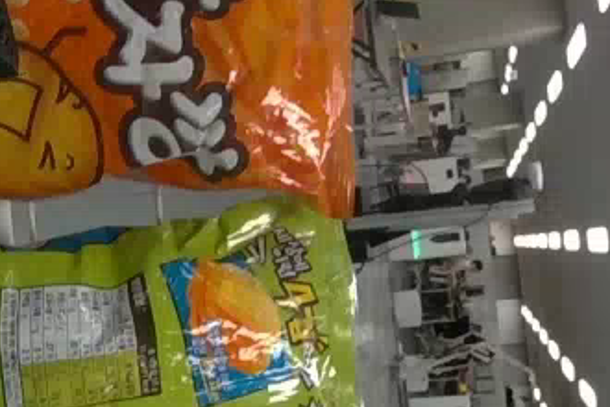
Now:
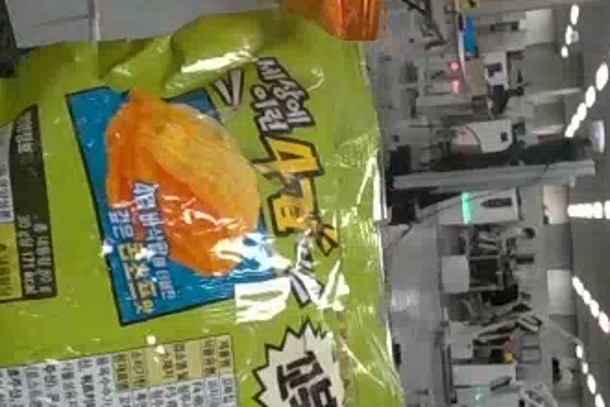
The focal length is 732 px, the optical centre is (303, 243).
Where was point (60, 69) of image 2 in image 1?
[152, 245]
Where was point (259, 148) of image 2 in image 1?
[278, 289]
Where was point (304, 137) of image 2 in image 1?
[305, 279]
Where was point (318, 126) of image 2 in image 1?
[314, 271]
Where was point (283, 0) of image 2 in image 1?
[291, 195]
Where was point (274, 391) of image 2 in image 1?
out of view
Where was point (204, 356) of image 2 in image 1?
out of view
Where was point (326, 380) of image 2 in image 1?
out of view
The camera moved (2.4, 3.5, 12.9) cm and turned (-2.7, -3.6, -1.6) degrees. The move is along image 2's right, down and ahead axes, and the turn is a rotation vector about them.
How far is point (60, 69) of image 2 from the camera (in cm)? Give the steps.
In image 1: (152, 245)
Lens distortion: small
With the camera's turn undone = (152, 245) rotated by (2.7, 3.6, 1.6) degrees = (200, 207)
Shift in x = 200 - 60 = 140 px
Pixels from centre = 200 - 303 = -103 px
Depth = (focal length * move right - pixels from centre * move ahead) / shift = (732 * 2.4 - (-103) * 12.9) / 140 = (1756.8 - (-1328.7)) / 140 = 3085.5 / 140 = 22.0 cm
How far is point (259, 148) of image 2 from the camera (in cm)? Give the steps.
In image 1: (278, 289)
Lens distortion: small
With the camera's turn undone = (278, 289) rotated by (2.7, 3.6, 1.6) degrees = (323, 254)
Shift in y = 254 - 148 = 106 px
Pixels from centre = 254 - 243 = 11 px
Depth = (focal length * move down - pixels from centre * move ahead) / shift = (732 * 3.5 - 11 * 12.9) / 106 = (2562 - 141.9) / 106 = 2420.1 / 106 = 22.8 cm
